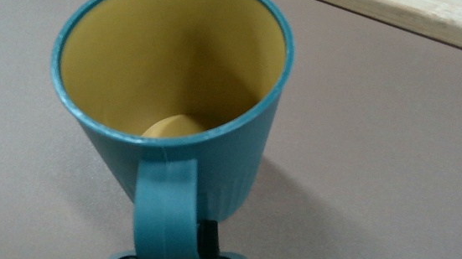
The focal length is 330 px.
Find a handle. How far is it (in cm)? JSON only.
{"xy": [165, 192], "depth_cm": 10.0}
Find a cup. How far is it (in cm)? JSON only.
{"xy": [171, 64], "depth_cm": 17.0}
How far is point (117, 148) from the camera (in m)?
0.103
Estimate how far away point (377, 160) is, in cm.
18.5
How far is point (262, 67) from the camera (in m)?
0.143
